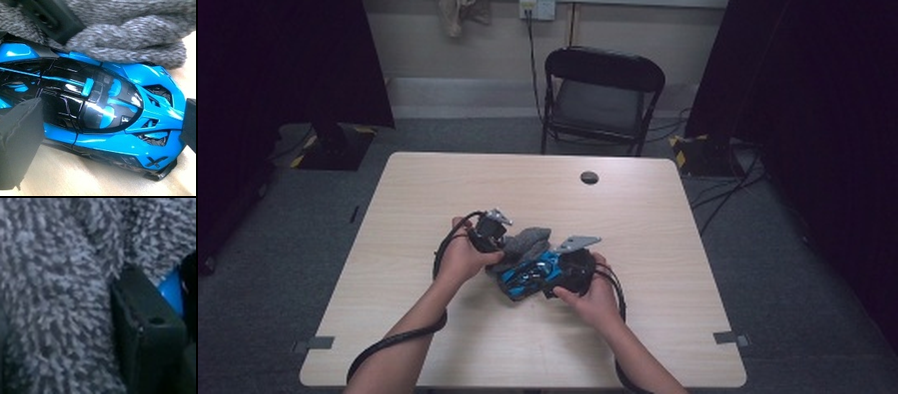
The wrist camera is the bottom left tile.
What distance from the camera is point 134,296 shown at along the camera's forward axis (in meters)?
0.081

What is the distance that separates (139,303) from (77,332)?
13 mm

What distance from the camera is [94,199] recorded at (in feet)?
0.265

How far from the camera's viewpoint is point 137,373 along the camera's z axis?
73mm

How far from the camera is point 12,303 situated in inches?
2.94

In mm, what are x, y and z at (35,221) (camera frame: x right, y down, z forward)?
(-12, -14, 76)

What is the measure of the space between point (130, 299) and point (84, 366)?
0.015 metres

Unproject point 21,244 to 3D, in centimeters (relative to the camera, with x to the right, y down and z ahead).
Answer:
(-1.4, -0.9, 7.5)

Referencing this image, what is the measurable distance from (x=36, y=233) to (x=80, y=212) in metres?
0.010

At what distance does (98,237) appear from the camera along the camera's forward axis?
82 mm

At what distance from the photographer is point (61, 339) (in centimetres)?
7.3

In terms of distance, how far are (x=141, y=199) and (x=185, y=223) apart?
1.1 centimetres

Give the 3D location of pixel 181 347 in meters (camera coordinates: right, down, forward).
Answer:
(0.013, 0.008, 0.074)

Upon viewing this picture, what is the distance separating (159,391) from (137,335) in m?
0.011

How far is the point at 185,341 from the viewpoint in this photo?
74 mm

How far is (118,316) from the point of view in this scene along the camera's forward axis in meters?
0.078

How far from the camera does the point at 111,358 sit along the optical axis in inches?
3.00
